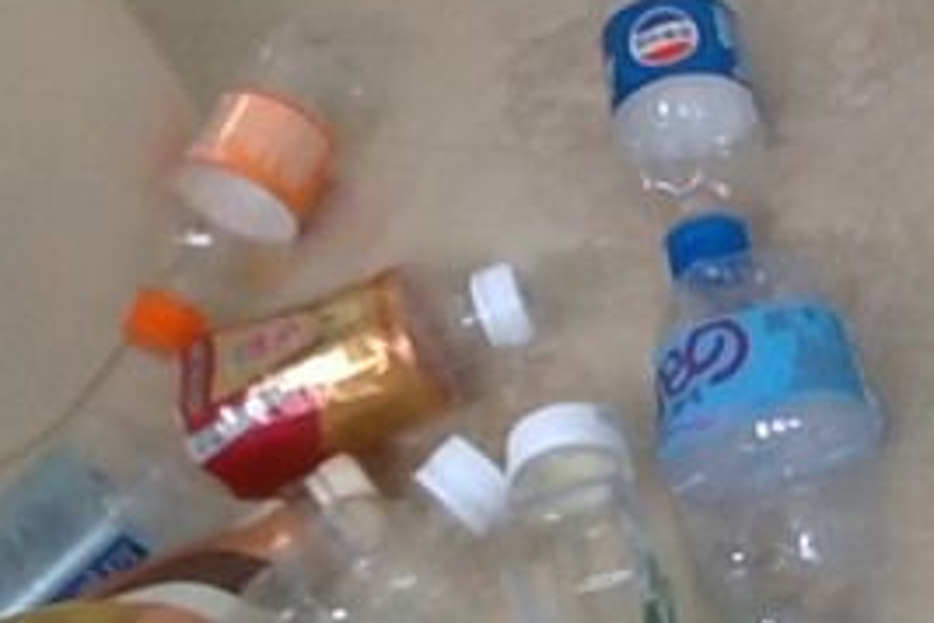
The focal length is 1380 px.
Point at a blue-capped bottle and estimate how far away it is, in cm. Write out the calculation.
Location: (767, 414)
Edge pixels: (673, 491), (883, 491)
Span in the image = 883 - 673 = 210 px
Actual span ≈ 6.6 cm
Distance = focal length * actual span / span in the image = 1380 * 6.6 / 210 = 43.4 cm
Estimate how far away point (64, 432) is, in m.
0.591
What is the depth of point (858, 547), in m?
0.423
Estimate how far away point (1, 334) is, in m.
0.557
